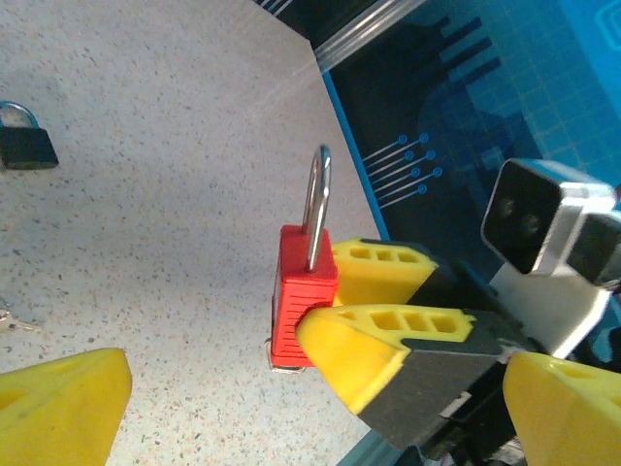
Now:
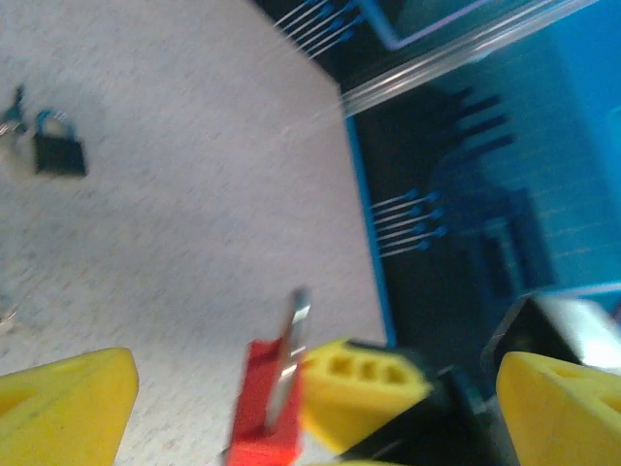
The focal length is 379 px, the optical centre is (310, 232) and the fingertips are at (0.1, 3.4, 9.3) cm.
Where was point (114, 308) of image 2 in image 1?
[113, 292]
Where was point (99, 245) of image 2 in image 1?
[85, 233]
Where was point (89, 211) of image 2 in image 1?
[68, 200]
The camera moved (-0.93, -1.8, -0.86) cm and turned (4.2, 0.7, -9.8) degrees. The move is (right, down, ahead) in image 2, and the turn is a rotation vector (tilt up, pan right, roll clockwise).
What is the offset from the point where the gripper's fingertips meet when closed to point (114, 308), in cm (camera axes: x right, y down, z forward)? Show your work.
In image 1: (113, 292)
Lens distortion: small
Without the rotation = (113, 292) rotated by (-4.2, -0.7, 9.8) degrees = (95, 286)
Shift in y = 286 - 308 = -22 px
Pixels from centre = 286 - 232 = 54 px
Depth = (focal length × move down - pixels from centre × move ahead) / shift = (379 × (-1.8) - 54 × (-0.86)) / (-22) = (-682.2 - (-46.44)) / (-22) = -635.76 / (-22) = 28.9 cm
Right of the camera ≈ -15.1 cm
Down from the camera ≈ 5.8 cm
Offset = (right, down, depth) - fingertips = (-15.1, 5.8, 28.9) - (0.1, 3.4, 9.3) = (-15.2, 2.4, 19.6) cm
Would closing now pinch that exact spot? no
